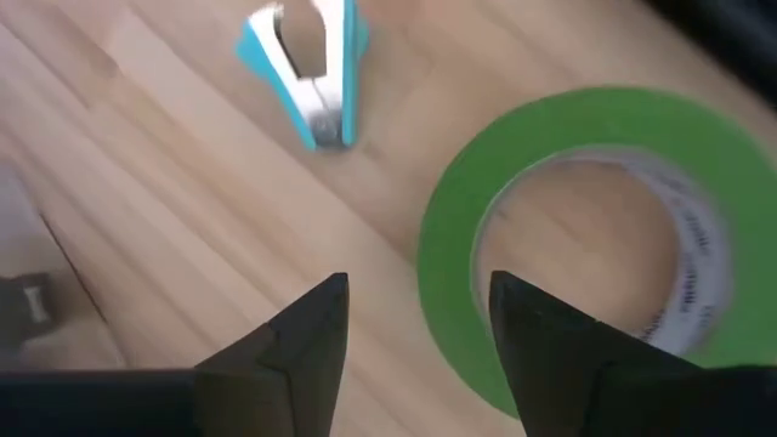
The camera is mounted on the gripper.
Are both of these false from the camera's view: 'the green tape roll @ x=651, y=120 is left of the gripper' and 'the gripper is right of the green tape roll @ x=651, y=120'? yes
As the wrist camera sees it, which direction, left or right, takes the gripper away from contact with the green tape roll @ x=651, y=120? left
